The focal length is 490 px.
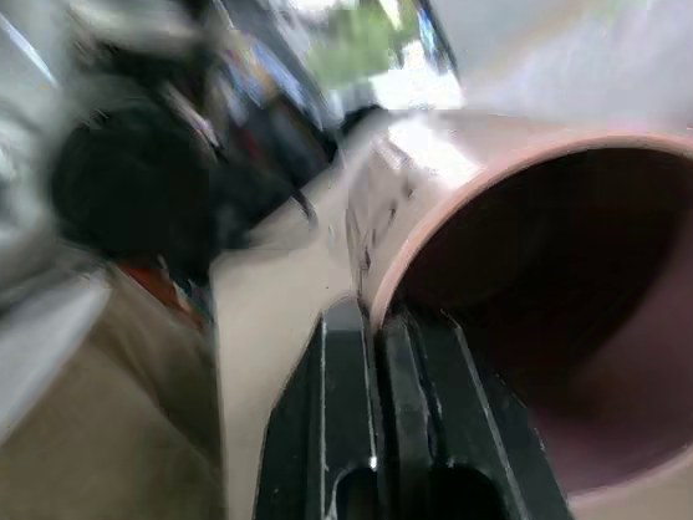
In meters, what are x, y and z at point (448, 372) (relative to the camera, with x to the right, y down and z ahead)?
(0.013, 0.015, 0.064)

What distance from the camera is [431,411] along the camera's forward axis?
0.06 m

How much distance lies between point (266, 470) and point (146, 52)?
0.20 meters

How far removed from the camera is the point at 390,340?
0.07m

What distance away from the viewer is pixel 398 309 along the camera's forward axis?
0.08m

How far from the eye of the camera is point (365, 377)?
6.4cm

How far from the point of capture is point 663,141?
69 mm

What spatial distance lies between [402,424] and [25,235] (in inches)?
9.73

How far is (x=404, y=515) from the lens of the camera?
0.192 feet

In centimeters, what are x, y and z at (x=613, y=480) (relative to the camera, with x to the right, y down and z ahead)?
(4.3, 3.5, 7.9)

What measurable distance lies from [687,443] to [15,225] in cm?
27.4

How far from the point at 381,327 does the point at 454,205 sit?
0.070 ft

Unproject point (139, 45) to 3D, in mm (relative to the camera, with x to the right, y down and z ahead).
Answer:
(-88, -92, 205)

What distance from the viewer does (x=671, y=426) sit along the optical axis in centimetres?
8.4

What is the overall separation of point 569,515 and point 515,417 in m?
0.01

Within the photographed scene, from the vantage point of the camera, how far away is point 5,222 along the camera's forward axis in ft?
0.78

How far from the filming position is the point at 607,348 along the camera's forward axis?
0.10 metres
